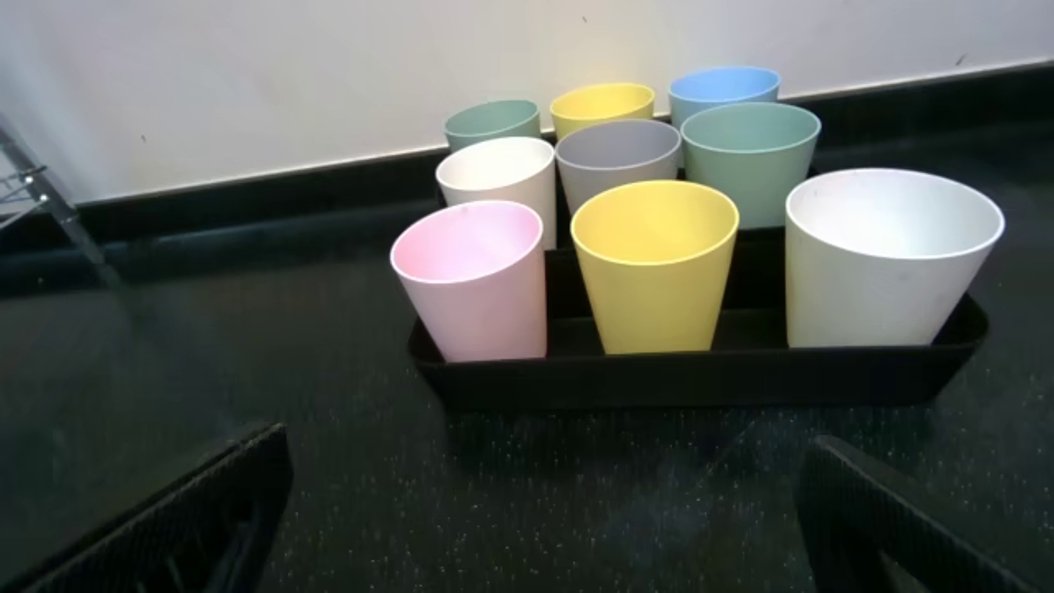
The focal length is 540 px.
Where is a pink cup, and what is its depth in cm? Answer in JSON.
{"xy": [466, 254], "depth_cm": 30.8}
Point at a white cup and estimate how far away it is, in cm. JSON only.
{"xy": [895, 231], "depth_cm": 24.8}
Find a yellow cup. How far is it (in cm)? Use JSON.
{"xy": [652, 231], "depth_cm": 29.0}
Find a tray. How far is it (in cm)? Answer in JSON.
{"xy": [751, 373], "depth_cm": 24.8}
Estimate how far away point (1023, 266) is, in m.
0.305
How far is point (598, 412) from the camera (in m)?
0.280
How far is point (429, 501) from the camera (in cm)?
25.6
